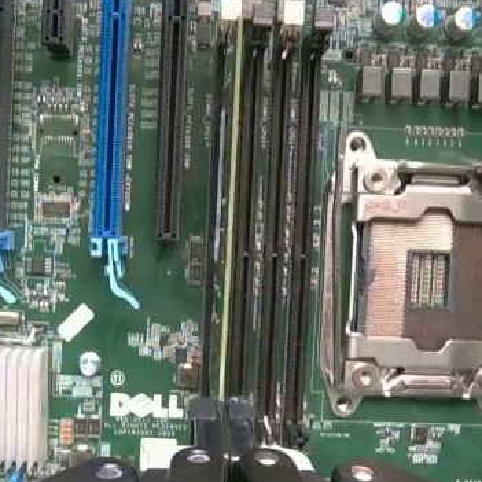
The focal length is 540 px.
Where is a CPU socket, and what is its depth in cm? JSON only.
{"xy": [429, 239], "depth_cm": 19.2}
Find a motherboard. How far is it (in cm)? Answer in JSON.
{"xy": [219, 139], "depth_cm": 19.0}
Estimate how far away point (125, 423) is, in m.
0.20
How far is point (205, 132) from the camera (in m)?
0.19
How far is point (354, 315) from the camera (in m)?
0.19
